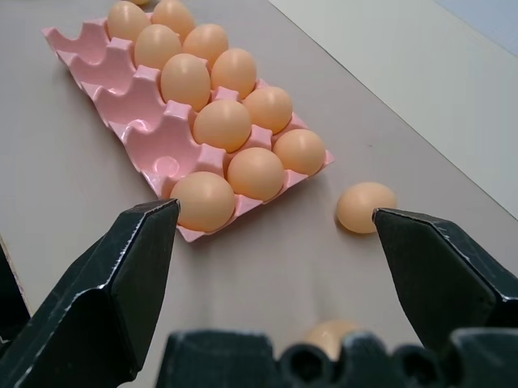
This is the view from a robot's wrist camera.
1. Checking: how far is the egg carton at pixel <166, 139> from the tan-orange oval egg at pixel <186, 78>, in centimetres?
Around 5.0 centimetres
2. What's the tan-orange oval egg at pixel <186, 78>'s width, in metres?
Around 0.037 metres
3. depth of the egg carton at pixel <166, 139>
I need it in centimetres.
Around 23.1 centimetres
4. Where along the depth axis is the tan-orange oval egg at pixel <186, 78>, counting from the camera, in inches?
Around 9.5 inches
